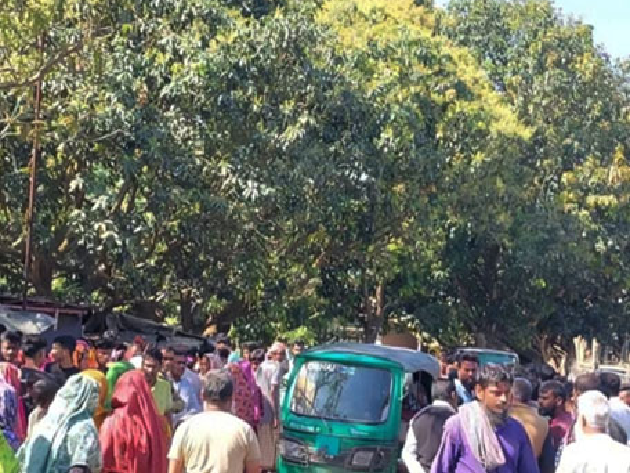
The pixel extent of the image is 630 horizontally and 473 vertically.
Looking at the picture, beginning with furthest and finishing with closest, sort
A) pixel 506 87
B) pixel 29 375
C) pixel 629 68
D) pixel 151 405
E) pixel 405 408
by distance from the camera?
pixel 629 68, pixel 506 87, pixel 405 408, pixel 29 375, pixel 151 405

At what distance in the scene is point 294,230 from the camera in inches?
874

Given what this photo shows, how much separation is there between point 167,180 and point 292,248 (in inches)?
184

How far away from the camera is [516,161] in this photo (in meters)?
32.6

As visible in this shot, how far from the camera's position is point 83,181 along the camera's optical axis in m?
20.3

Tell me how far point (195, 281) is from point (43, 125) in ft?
24.8

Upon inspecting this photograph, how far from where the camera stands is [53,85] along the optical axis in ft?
64.8

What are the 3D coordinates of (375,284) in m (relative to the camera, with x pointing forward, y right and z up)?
(30.36, 1.45, -1.16)

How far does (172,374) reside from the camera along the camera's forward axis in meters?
12.9

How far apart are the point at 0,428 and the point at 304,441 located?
4.52 metres

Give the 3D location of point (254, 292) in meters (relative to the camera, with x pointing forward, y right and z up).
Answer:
(24.31, -1.17, -1.09)

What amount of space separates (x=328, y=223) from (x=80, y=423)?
16.0 metres

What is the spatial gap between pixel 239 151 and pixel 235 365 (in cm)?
660

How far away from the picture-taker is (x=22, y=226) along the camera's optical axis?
2207cm

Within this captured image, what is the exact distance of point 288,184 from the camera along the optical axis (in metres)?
20.2

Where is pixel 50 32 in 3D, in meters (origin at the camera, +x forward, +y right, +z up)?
(17.01, -3.61, 2.78)

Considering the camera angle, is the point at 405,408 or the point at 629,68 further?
the point at 629,68

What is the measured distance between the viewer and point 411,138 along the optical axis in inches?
913

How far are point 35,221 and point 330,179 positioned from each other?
5.27 m

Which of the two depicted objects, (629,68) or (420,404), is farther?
(629,68)

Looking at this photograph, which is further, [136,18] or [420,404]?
[136,18]

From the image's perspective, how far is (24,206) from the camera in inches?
846

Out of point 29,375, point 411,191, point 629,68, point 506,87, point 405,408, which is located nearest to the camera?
point 29,375
